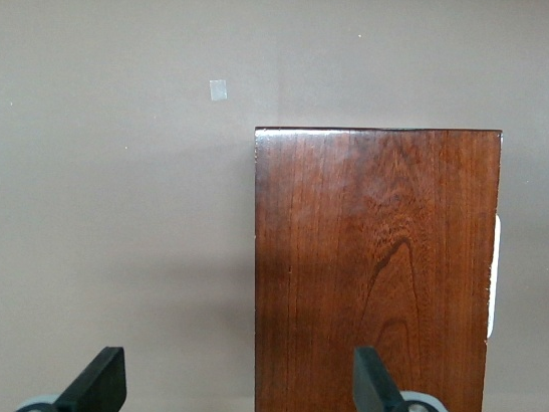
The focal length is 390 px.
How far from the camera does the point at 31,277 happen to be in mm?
606

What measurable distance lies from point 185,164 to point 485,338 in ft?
1.510

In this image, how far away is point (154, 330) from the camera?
622 millimetres

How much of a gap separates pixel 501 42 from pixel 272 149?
1.486 feet

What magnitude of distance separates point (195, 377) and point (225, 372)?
5.0cm

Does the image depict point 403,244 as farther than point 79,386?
Yes

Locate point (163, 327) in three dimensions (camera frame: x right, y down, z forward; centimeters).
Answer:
(-18.1, 19.6, 62.2)

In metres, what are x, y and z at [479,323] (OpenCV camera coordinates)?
(0.223, 0.128, 0.425)

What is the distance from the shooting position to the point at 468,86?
0.612 m

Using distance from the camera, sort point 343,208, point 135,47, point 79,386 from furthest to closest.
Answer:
point 135,47, point 343,208, point 79,386

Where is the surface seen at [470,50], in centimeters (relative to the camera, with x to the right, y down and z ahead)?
(30.2, -23.9, 60.7)

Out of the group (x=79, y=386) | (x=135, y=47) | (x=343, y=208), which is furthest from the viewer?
(x=135, y=47)

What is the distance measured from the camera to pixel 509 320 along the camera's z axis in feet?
2.125

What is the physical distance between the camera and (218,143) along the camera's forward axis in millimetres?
602

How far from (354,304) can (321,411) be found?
12.6 cm

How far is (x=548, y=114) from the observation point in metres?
0.620

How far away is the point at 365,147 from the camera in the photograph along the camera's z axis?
40.3 cm

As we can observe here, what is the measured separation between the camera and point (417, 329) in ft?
1.387

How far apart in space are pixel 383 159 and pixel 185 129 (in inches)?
12.73

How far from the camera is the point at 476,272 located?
1.376ft

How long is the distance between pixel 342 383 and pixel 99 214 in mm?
432

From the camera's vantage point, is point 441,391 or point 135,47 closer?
point 441,391

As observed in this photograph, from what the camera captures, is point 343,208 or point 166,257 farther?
point 166,257
